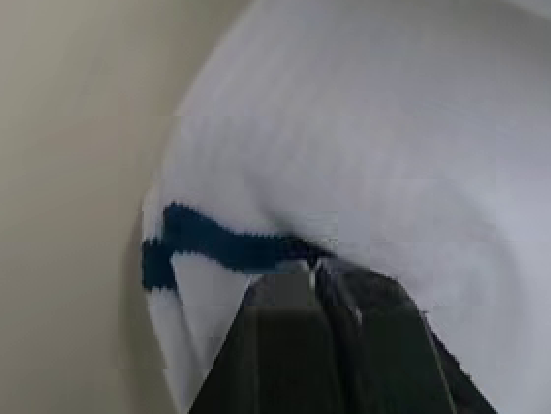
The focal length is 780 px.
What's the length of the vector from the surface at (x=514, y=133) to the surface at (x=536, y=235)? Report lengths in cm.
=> 1.5 centimeters.
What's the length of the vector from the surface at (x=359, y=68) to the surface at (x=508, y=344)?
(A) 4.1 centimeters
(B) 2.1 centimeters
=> A
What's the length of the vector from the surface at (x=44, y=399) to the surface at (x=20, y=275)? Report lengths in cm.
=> 2.1 centimeters.
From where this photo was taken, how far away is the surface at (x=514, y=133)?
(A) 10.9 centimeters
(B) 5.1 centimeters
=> A
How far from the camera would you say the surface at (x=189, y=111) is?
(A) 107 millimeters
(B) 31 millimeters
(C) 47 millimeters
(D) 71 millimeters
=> A
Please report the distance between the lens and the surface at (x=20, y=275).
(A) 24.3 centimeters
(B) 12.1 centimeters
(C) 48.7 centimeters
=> B
